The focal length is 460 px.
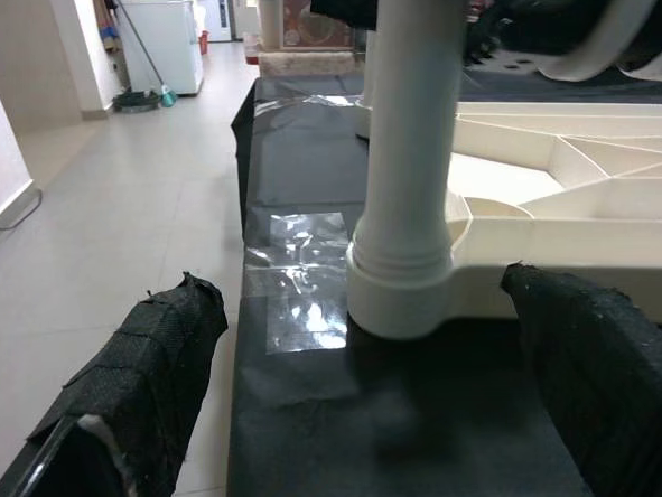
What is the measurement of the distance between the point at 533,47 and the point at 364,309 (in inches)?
5.47

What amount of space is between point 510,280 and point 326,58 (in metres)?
1.127

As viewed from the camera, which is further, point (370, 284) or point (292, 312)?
point (292, 312)

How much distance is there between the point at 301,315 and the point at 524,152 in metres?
0.271

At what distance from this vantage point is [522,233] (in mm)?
241

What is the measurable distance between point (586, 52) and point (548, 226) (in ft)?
0.310

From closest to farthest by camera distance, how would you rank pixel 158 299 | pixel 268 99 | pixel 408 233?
pixel 158 299 → pixel 408 233 → pixel 268 99

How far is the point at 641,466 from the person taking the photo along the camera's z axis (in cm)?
6.4

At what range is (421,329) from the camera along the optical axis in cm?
23.3

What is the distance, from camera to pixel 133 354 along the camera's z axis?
0.069 m

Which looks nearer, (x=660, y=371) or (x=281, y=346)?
(x=660, y=371)

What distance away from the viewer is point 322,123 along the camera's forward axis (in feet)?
1.890

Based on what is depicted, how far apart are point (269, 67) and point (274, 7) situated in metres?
0.150

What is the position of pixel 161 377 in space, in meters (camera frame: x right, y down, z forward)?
(-0.027, 0.021, 0.072)

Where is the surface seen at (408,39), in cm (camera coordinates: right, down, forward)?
(2.9, -8.0, 17.3)

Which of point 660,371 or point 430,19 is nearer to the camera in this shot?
point 660,371

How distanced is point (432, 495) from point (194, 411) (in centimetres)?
11.8

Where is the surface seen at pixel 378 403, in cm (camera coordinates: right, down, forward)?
(2.1, 6.9, 20.2)

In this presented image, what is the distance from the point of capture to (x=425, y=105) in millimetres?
184

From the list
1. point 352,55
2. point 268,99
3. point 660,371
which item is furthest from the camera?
point 352,55

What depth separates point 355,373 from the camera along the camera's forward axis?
0.217 metres

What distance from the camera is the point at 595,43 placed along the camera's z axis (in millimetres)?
167

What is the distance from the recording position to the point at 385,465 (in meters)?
0.176
